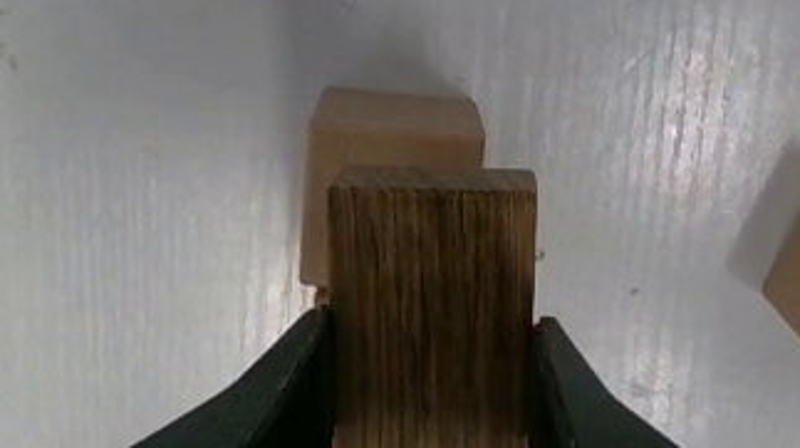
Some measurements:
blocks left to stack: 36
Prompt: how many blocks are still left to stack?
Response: there are 36 blocks left to stack.

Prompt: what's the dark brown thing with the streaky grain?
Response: a wooden block

Prompt: Say whether the wood block located at [432, 357] is less than 2 cm from the pincer tips. Reply YES or NO.
Response: YES.

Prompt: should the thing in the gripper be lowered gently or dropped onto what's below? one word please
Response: gently

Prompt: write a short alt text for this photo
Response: a gripper holds a dark wooden block above a lighter block on a pale surface.

